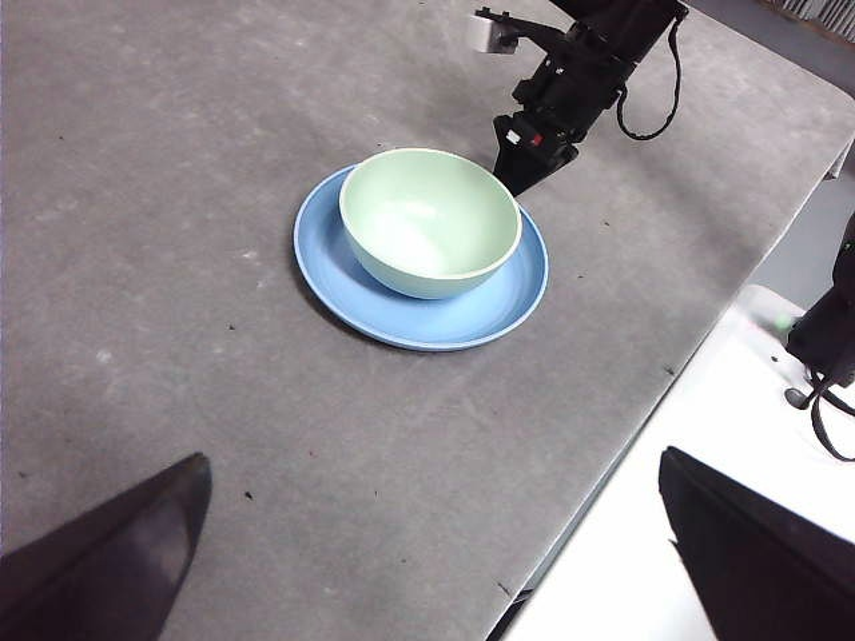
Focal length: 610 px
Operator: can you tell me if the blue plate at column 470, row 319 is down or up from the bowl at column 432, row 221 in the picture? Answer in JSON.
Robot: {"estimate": "down"}
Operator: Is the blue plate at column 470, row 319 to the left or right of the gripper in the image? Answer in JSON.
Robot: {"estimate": "right"}
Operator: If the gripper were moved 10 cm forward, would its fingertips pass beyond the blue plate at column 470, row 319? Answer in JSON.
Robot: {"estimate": false}
